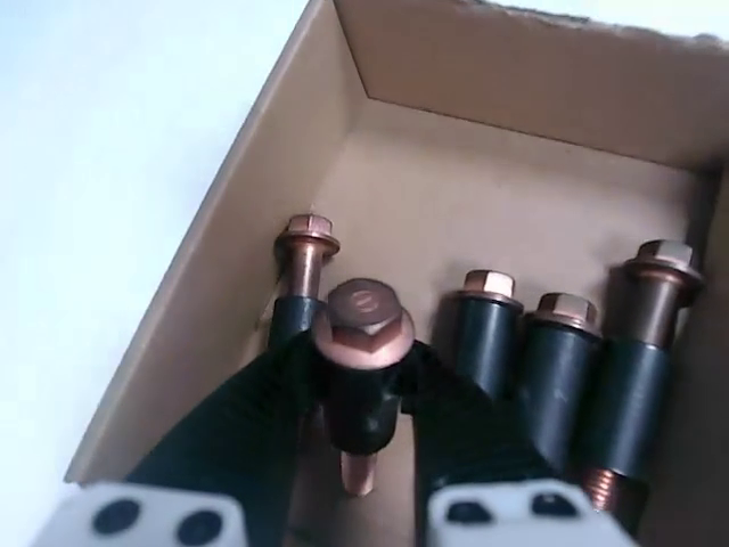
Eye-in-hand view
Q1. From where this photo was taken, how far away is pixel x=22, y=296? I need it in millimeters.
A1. 203

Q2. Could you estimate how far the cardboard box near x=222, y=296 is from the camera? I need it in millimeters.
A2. 146

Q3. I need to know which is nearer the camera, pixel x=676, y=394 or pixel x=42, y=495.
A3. pixel x=676, y=394

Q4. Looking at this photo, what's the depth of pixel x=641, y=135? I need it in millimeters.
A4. 158

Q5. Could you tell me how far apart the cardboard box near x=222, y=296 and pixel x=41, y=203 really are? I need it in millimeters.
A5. 128

